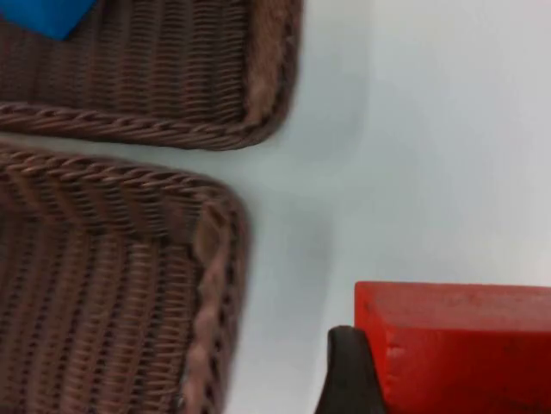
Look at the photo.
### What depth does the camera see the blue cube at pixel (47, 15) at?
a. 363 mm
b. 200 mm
a

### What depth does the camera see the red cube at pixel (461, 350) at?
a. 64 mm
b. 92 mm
b

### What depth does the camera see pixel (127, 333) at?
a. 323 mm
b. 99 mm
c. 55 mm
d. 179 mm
a

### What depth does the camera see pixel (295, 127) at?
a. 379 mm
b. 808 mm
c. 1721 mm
a

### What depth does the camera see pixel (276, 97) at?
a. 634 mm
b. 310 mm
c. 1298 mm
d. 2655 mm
b

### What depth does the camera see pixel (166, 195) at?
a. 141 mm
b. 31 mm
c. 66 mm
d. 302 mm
d

